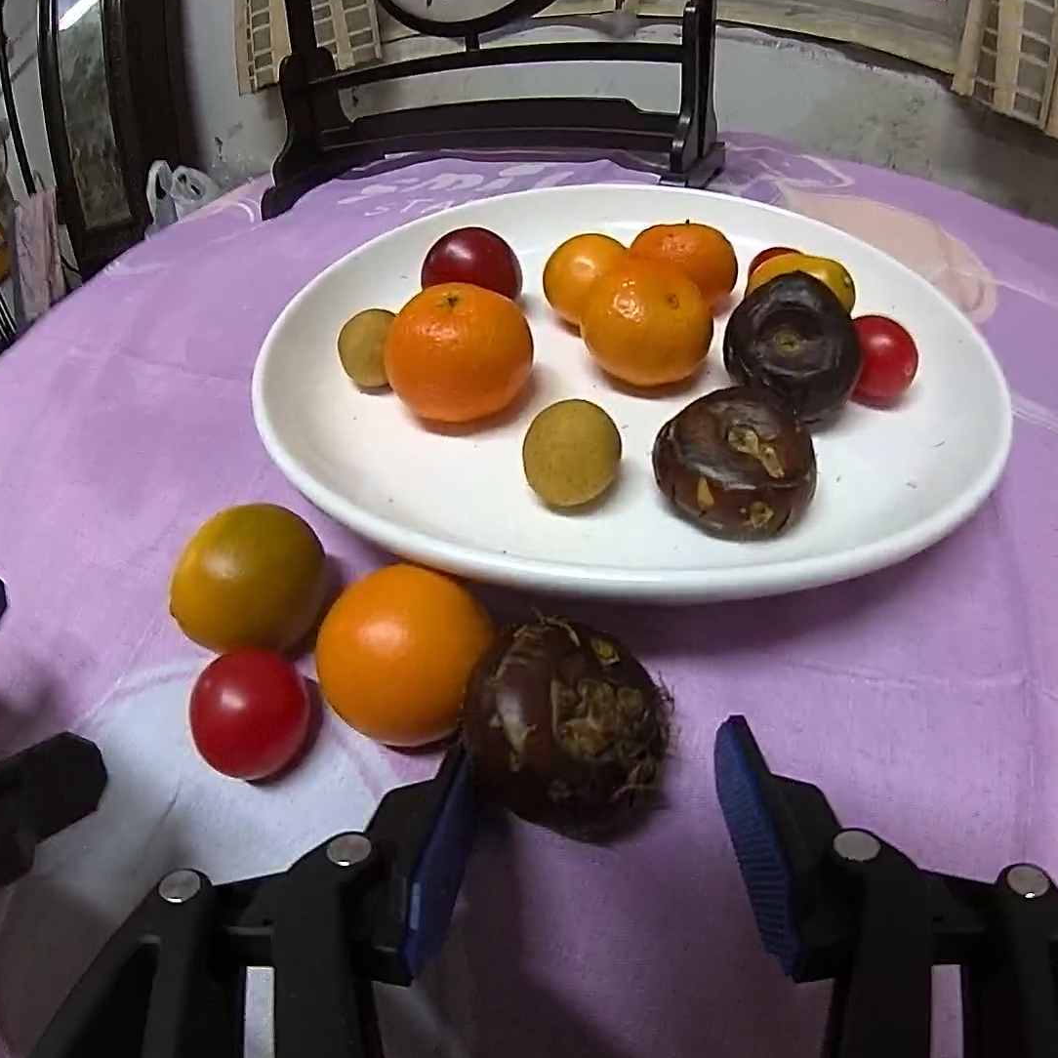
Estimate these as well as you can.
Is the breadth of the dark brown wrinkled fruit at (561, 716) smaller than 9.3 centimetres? yes
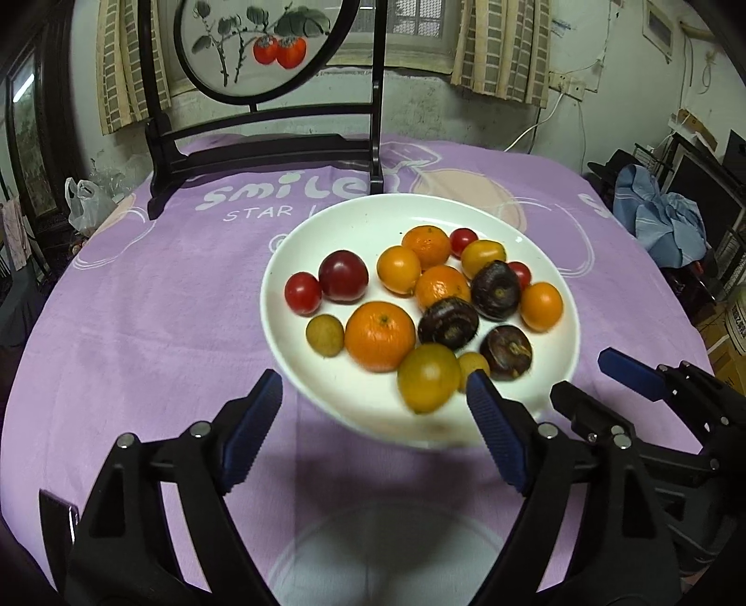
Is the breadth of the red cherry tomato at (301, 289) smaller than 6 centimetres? yes
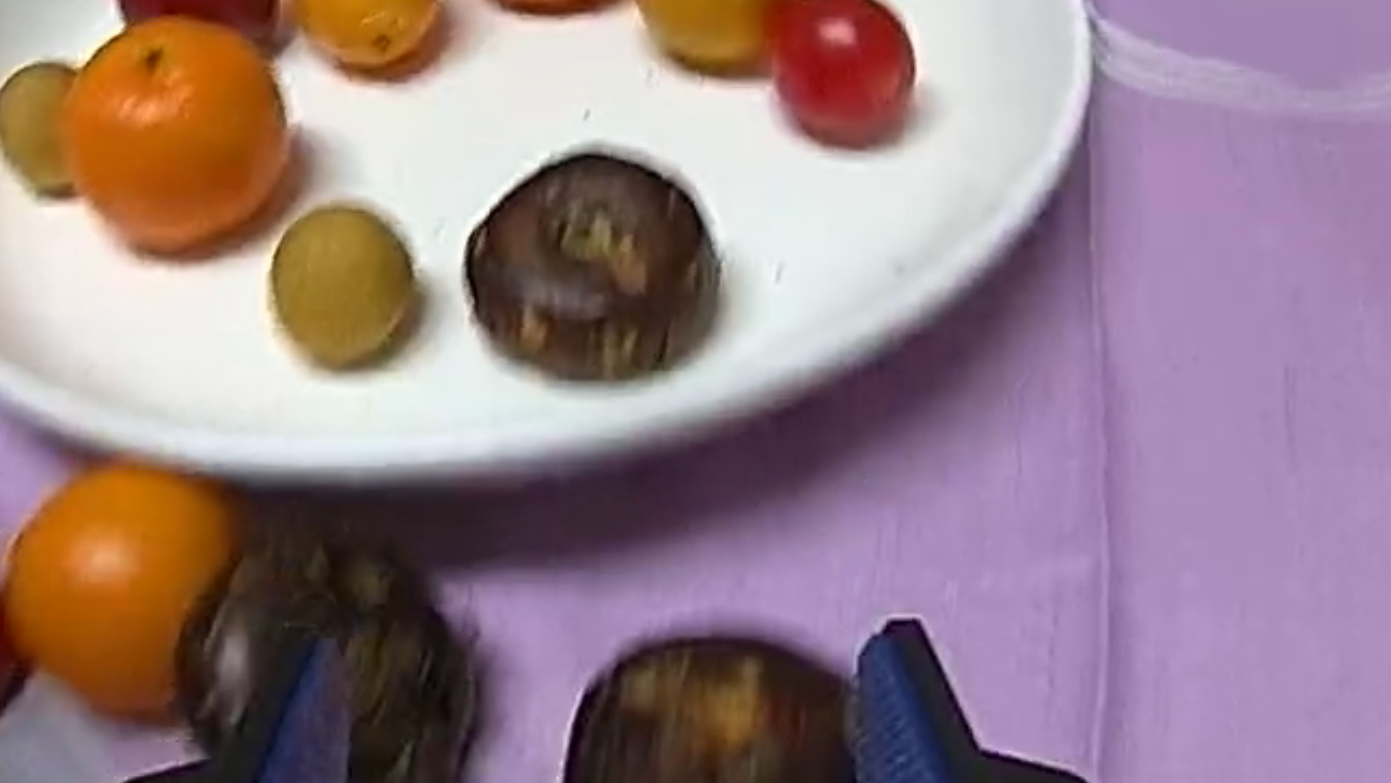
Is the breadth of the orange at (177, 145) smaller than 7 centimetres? yes
